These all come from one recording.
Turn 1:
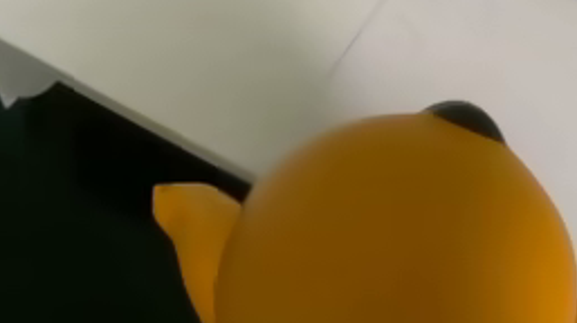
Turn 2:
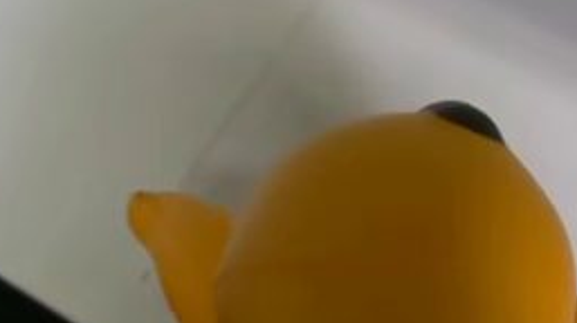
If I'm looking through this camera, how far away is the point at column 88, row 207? It's 8.2 in away.
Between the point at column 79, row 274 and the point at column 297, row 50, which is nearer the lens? Pretty sure it's the point at column 79, row 274.
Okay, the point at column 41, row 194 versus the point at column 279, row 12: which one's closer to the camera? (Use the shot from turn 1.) That's the point at column 279, row 12.
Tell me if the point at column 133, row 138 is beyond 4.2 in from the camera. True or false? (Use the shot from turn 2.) True
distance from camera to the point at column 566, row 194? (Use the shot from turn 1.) Somewhere near 10.0 in.
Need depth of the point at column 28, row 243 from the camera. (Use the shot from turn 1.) It's roughly 14.6 in from the lens.
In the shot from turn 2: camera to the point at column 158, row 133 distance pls Approximately 8.7 in.
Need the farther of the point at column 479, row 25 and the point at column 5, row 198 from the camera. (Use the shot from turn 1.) The point at column 5, row 198, by depth.
